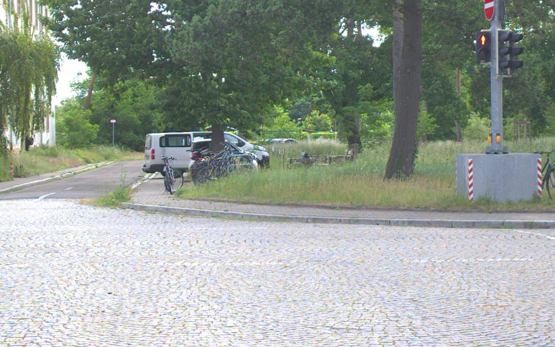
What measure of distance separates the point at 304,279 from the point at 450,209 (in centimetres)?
1157

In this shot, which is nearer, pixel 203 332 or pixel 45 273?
pixel 203 332

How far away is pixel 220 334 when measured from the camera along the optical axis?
10.4m

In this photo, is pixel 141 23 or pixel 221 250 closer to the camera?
pixel 221 250

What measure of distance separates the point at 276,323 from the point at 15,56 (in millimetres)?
45744

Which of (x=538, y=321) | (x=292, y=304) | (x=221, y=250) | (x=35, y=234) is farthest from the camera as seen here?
(x=35, y=234)

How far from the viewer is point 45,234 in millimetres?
21000

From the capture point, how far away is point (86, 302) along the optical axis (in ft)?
40.7

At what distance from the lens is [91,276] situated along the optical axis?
1452cm

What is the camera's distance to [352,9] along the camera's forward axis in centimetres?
3016

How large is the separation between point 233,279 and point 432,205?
12.1 m

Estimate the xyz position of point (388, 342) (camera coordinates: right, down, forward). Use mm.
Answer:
(825, 1248, 9971)

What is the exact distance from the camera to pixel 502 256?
16.8 meters

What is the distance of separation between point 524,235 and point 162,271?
7029 millimetres

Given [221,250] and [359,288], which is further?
[221,250]

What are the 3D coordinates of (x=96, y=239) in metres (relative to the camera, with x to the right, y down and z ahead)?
(-2.71, 0.97, 19.91)

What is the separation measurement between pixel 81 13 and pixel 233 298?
3305cm

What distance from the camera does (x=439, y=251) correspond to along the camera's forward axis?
17.5 meters

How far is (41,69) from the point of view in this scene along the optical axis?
180ft

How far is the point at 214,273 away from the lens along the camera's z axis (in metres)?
15.1

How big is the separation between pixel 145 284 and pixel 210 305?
6.10 ft

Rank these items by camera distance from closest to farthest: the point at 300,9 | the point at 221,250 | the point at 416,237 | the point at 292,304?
the point at 292,304 < the point at 221,250 < the point at 416,237 < the point at 300,9

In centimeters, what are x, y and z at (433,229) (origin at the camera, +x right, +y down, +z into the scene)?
(257, 92, 2194)
